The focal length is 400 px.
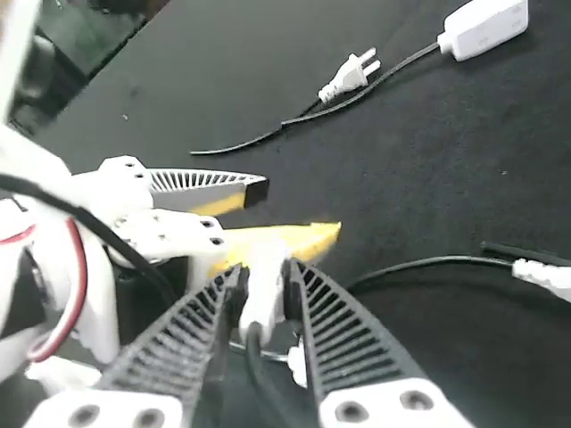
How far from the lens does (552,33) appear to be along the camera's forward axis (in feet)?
0.835

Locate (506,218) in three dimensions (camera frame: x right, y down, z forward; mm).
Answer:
(119, 6, 214)

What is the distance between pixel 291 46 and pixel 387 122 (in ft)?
0.471

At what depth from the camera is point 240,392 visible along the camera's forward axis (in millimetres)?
241

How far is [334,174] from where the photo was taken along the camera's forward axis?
0.928ft

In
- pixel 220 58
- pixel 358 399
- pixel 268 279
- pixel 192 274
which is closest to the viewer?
pixel 358 399

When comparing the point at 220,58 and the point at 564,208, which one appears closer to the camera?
the point at 564,208

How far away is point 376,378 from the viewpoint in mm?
83

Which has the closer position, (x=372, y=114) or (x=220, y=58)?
(x=372, y=114)

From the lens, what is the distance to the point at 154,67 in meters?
0.471

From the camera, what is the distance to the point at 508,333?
0.638 feet

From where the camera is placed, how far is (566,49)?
24.6 centimetres

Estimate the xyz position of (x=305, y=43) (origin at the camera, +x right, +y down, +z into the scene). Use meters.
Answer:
(0.023, -0.147, 0.363)

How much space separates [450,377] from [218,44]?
1.245 feet

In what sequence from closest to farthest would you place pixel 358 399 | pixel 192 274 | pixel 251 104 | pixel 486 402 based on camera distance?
pixel 358 399 < pixel 192 274 < pixel 486 402 < pixel 251 104

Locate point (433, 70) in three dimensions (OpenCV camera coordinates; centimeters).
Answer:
(10.6, -9.5, 28.1)

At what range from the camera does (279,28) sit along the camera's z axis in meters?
0.396

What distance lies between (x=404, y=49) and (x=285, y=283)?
0.792 ft

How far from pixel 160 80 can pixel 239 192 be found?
0.978ft

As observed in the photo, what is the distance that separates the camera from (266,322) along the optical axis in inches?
4.41

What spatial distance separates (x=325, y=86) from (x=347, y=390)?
11.07 inches

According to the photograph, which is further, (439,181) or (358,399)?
(439,181)

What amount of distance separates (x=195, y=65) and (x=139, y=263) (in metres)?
0.339
